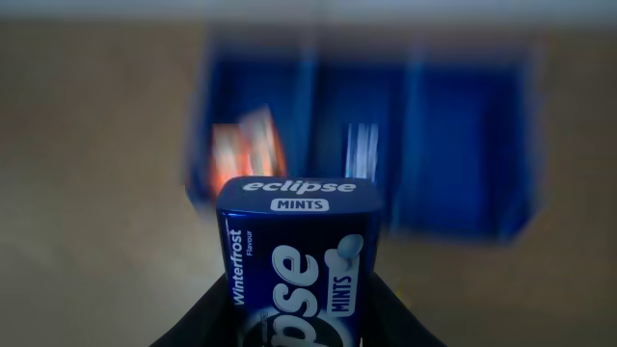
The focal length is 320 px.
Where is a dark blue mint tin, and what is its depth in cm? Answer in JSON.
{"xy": [299, 225], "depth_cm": 6.3}
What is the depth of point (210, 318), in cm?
6.2
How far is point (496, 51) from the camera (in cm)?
40.6
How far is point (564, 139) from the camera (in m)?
0.366
